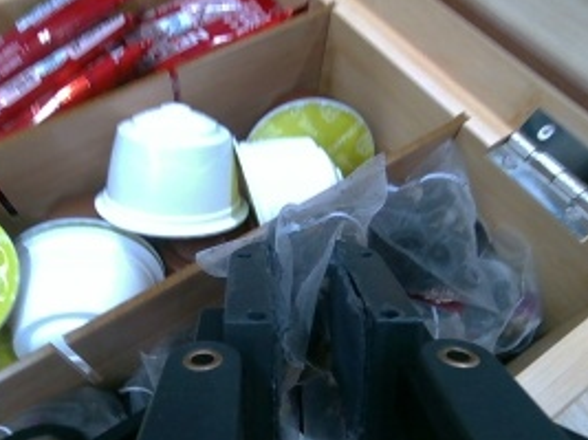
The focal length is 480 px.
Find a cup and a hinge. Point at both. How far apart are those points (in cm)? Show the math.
Cup: at (170, 194), depth ~ 14.7 cm
Hinge: at (582, 190), depth ~ 14.3 cm
Difference in the image plane ~ 12.4 cm
Depth difference = 14.7 - 14.3 = 0.4 cm
Distance = sqrt(difference in the image plane**2 + depth difference**2) = sqrt(12.4**2 + 0.4**2) = 12.4 cm
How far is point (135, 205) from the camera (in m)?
0.149
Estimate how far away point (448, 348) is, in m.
0.071
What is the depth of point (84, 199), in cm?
17.5
